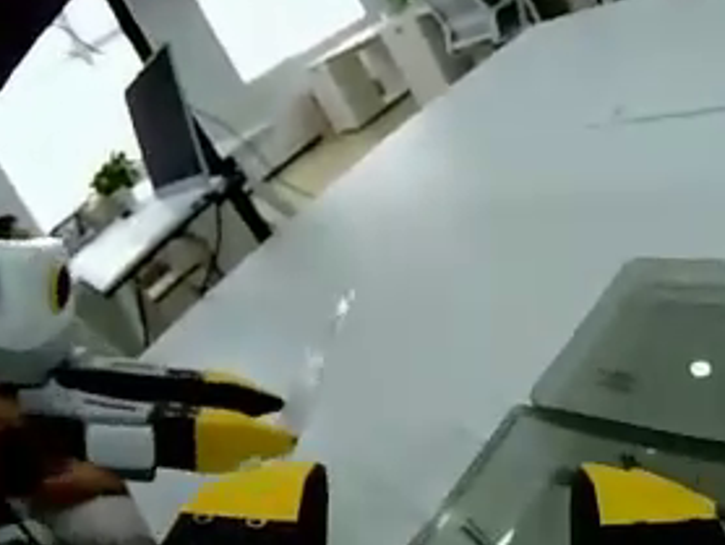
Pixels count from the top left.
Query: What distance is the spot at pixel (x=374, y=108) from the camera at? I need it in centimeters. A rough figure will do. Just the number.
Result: 477
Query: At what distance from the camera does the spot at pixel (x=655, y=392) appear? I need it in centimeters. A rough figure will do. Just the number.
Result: 22
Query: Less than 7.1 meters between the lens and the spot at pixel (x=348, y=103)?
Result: yes
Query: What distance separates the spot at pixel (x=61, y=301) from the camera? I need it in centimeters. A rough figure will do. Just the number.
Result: 25
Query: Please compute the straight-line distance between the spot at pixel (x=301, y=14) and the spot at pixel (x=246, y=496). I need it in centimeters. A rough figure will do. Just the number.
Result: 561
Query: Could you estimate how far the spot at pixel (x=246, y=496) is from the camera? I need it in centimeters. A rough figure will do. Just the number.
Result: 10
